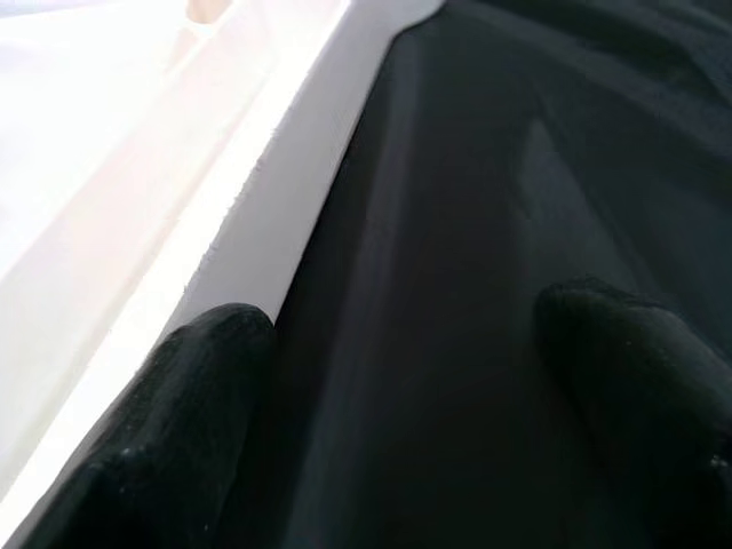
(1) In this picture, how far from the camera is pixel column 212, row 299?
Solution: ~3.6 inches
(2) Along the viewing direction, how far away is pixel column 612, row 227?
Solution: ~4.9 inches
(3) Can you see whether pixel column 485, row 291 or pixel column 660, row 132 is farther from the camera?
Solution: pixel column 660, row 132
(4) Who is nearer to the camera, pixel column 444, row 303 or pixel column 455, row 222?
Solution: pixel column 444, row 303
